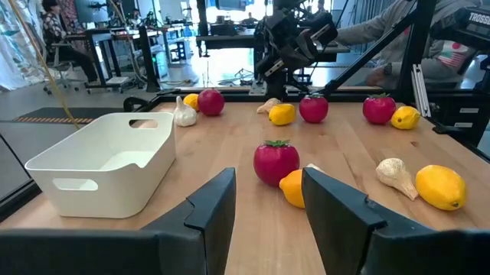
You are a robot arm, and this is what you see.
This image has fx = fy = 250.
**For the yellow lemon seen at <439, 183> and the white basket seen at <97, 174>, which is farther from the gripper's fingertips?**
The yellow lemon

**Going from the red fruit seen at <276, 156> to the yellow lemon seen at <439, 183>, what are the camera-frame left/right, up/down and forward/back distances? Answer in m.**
0.202 m to the right, 0.031 m down and 0.043 m back

